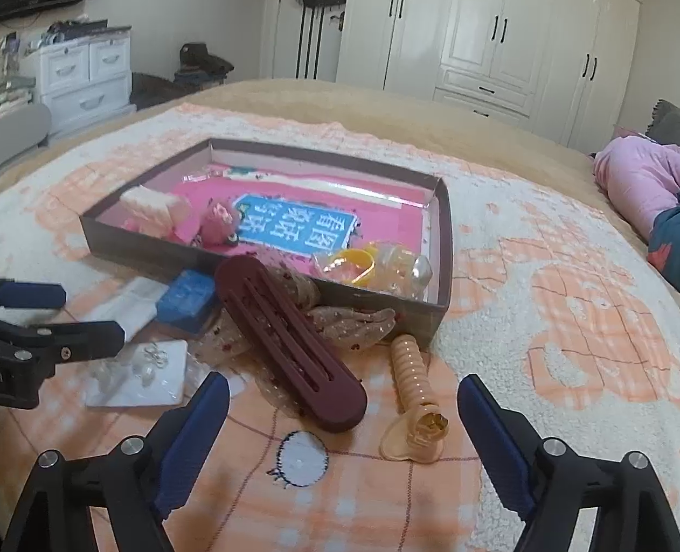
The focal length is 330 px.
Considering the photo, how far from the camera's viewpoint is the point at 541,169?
723 millimetres

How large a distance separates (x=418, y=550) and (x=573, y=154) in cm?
169.7

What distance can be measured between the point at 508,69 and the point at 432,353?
270.8cm

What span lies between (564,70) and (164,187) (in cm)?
286.9

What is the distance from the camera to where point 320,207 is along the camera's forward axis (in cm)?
33.4

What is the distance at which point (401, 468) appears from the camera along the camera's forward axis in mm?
138

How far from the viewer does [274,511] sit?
0.113 metres

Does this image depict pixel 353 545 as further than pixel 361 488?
No

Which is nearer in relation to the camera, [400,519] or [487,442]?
[487,442]

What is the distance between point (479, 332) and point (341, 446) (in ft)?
0.431

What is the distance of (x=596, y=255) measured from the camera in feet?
1.152

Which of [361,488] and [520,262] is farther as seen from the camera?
[520,262]

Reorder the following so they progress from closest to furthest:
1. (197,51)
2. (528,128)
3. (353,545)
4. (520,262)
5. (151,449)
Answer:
(151,449) → (353,545) → (520,262) → (197,51) → (528,128)

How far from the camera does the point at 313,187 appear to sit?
37.3 cm

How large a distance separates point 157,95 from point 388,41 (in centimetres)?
176.0

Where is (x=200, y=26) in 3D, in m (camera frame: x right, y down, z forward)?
(-1.098, -1.994, 1.885)

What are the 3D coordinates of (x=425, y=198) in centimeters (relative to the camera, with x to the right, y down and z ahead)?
(9.9, -9.0, 37.0)

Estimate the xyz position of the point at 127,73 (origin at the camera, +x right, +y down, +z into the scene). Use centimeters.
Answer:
(-108.1, -105.2, 119.3)

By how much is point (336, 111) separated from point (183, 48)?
197.1 cm

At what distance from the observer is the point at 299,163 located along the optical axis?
388mm

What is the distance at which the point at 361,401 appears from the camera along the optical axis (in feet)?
0.487

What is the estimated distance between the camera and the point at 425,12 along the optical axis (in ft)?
6.152

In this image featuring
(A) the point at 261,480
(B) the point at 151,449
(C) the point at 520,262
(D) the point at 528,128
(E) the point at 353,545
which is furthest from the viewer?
(D) the point at 528,128
